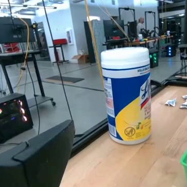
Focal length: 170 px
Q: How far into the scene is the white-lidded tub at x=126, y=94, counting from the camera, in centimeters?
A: Around 33.0 cm.
